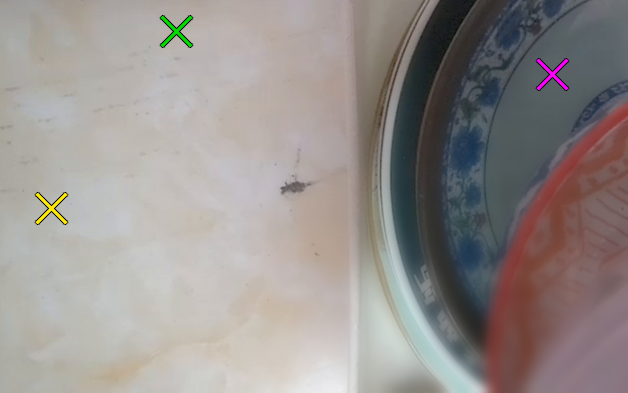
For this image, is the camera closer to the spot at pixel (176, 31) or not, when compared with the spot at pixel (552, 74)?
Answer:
no
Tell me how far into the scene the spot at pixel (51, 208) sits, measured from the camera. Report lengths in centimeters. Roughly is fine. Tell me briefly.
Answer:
21 cm.
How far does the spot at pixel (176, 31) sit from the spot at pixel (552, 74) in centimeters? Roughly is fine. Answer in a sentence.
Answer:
My estimate is 12 cm.
